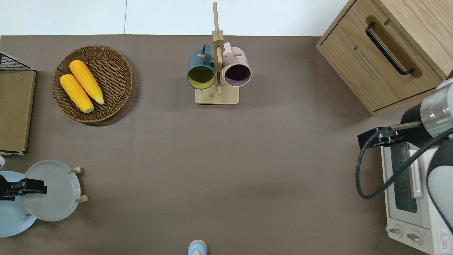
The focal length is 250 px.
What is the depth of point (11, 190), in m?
0.593
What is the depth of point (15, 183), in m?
0.601
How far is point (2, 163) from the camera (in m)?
0.537
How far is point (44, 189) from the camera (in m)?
0.675
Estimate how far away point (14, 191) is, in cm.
60.1
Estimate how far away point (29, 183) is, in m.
0.609
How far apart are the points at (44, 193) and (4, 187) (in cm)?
11.6
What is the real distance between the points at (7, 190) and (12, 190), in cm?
1.1
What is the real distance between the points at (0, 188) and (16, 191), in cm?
4.6
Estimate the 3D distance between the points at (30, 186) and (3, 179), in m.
0.056
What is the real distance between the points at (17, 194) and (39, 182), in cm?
5.0
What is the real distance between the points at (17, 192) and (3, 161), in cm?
13.1
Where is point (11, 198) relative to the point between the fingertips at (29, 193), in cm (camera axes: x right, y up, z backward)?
-3.9, -0.9, 1.5
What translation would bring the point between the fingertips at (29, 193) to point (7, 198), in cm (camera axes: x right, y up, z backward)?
-3.8, -0.8, 2.5
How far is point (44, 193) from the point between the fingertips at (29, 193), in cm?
4.9
